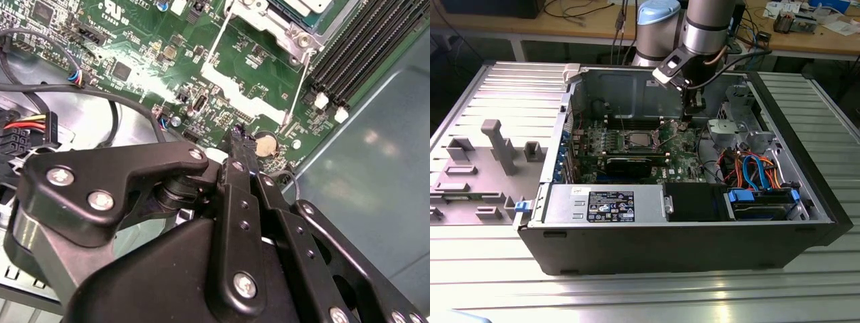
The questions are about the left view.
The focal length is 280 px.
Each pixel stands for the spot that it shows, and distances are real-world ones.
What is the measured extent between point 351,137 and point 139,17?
0.173 metres

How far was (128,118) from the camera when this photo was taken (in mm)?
235

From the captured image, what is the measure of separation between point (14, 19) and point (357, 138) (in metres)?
0.248

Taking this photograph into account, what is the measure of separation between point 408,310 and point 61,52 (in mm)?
234

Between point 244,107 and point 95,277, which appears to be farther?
point 244,107

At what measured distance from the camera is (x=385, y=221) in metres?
0.154

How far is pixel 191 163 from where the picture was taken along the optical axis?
0.109 meters

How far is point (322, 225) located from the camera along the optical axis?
0.113 metres

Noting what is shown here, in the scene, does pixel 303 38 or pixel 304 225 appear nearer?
pixel 304 225

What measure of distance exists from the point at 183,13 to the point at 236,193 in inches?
5.49

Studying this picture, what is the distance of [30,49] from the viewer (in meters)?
0.193

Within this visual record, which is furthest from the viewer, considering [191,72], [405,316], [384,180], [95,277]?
[191,72]

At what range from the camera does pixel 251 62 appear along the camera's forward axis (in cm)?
20.1

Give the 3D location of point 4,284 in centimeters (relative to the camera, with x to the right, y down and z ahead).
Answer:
(-15.0, 8.7, 19.7)

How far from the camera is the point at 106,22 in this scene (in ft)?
0.608

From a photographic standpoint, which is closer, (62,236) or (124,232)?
(62,236)

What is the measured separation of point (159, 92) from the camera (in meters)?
0.211

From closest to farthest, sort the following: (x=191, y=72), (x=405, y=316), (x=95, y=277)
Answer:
(x=95, y=277) → (x=405, y=316) → (x=191, y=72)

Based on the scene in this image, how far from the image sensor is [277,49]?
7.75 inches

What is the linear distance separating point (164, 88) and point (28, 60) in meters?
0.104

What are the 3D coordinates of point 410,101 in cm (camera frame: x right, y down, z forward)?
(12.5, -3.8, 17.8)

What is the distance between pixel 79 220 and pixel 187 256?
0.090 feet

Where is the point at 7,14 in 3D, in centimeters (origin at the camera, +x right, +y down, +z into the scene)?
(-13.5, -9.5, 18.2)
